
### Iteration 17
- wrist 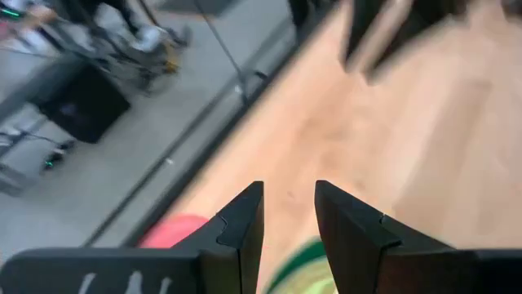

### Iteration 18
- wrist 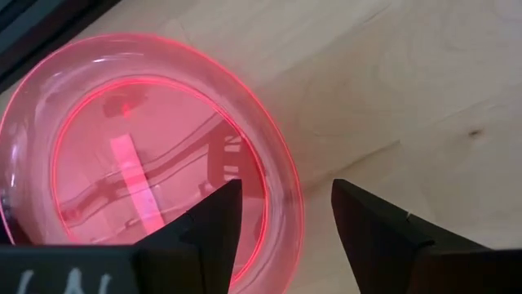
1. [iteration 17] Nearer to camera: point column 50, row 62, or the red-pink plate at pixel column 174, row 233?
The closer one is the red-pink plate at pixel column 174, row 233.

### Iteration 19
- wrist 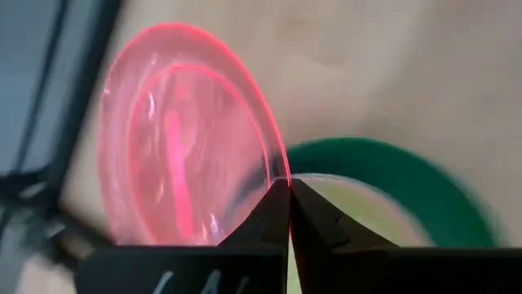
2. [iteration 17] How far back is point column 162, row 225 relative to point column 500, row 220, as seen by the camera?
Estimated 136 mm.
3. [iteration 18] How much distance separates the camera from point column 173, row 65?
118 mm, roughly.

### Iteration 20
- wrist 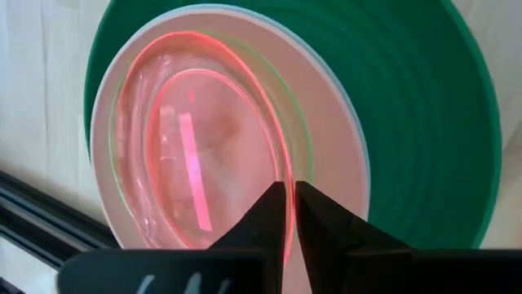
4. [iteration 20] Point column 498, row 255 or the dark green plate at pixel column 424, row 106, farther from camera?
the dark green plate at pixel column 424, row 106
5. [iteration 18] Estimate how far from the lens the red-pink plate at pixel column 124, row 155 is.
The depth is 131 mm.
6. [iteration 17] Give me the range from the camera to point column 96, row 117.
Approximately 2145 mm.
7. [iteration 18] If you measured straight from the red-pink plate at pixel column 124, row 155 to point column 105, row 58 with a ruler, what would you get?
Roughly 47 mm in a straight line.
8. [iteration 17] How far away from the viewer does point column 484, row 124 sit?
Approximately 356 mm.
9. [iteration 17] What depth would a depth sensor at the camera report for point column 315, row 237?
The camera is 336 mm from point column 315, row 237.
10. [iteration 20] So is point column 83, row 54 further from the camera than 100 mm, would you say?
Yes
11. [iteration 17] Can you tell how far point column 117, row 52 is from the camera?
2604 mm from the camera.
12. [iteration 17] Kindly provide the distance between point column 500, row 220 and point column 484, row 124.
roughly 140 mm
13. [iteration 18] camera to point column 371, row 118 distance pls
Somewhere near 109 mm.
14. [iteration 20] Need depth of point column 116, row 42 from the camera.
Somewhere near 174 mm.
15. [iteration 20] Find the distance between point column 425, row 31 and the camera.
About 115 mm.
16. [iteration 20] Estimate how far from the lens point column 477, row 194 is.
Looks like 112 mm.
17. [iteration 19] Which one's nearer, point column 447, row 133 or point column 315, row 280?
Point column 315, row 280 is in front.
